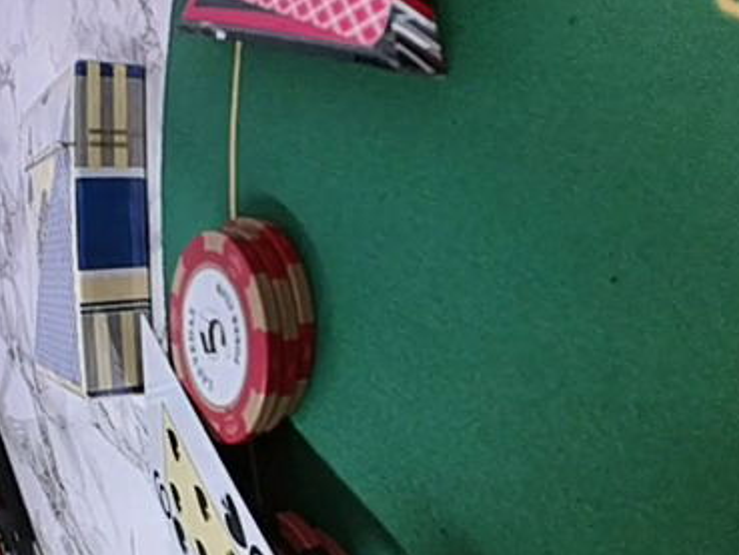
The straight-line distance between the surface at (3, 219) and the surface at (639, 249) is 36.8 centimetres.
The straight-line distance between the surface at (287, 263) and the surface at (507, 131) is 4.8 centimetres.
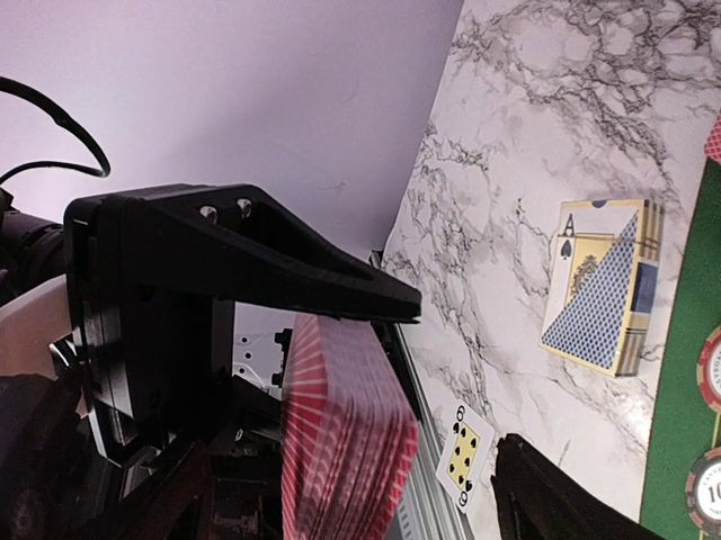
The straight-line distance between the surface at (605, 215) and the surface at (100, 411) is 24.6 centimetres.
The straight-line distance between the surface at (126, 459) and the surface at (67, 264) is 7.8 centimetres.
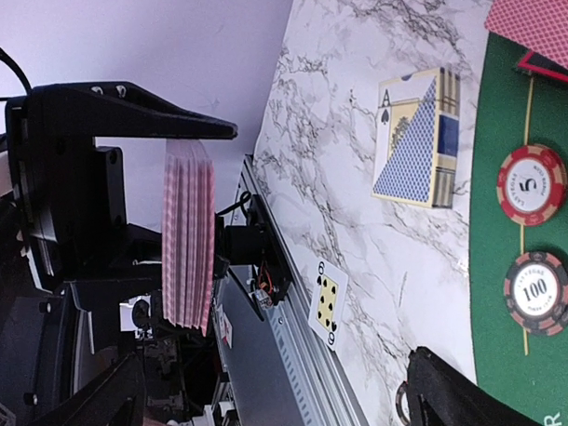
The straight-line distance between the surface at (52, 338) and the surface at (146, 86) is 488.7 centimetres.
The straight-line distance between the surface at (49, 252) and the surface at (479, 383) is 25.0 centimetres.
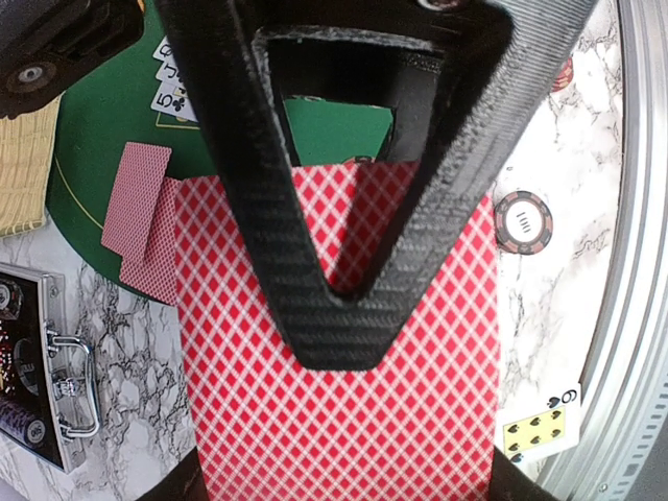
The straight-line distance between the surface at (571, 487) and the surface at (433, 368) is 32.5 centimetres.
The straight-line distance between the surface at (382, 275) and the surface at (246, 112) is 3.0 centimetres.
